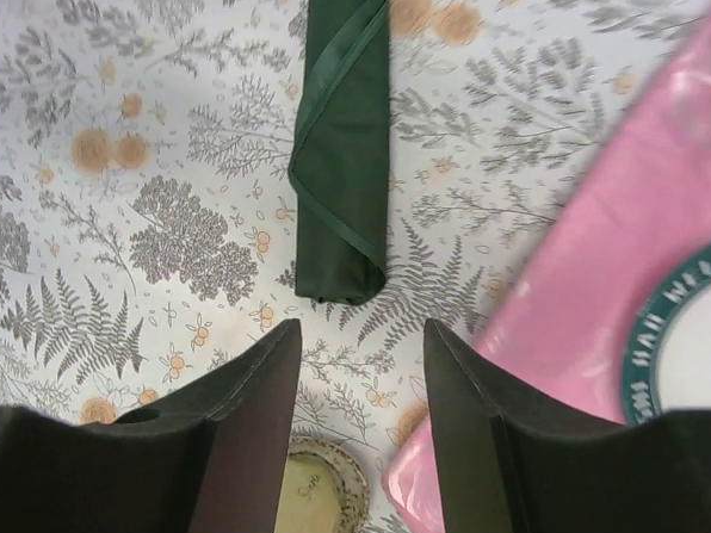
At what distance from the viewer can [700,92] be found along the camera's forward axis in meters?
0.285

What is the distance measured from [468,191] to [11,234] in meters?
0.413

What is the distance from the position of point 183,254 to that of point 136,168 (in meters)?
0.085

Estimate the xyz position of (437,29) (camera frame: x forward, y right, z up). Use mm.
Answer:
(337, 59, 172)

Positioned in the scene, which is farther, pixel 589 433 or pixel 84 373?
pixel 84 373

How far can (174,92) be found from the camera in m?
0.390

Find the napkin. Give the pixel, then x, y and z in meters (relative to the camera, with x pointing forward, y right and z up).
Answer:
[351, 169], at (0.324, -0.003, 0.066)

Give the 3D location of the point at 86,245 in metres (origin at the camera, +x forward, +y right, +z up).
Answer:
(0.417, -0.238, 0.019)

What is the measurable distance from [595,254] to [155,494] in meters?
0.301

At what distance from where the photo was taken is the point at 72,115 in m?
0.416

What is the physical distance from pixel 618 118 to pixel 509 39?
0.092 m

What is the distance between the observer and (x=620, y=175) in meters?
0.290

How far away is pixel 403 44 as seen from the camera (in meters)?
0.344

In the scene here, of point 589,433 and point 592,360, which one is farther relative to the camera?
point 592,360

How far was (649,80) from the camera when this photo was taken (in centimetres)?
30.5

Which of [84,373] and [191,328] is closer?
[191,328]

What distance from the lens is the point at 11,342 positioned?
442 millimetres

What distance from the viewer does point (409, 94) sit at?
34.4 centimetres
